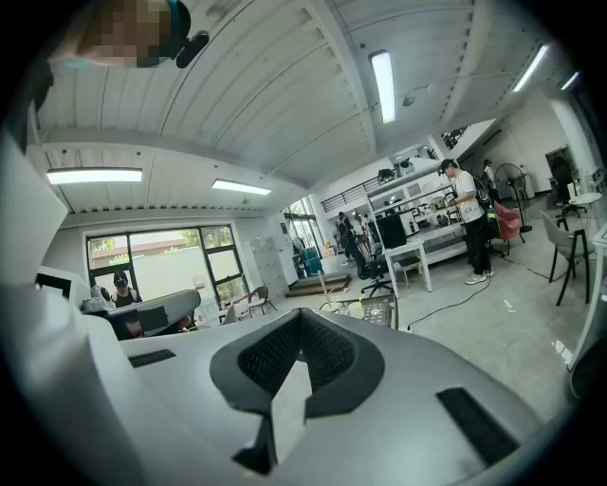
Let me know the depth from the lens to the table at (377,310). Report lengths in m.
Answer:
0.86
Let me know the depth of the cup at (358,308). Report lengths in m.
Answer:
0.84
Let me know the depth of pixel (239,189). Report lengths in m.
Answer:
2.29
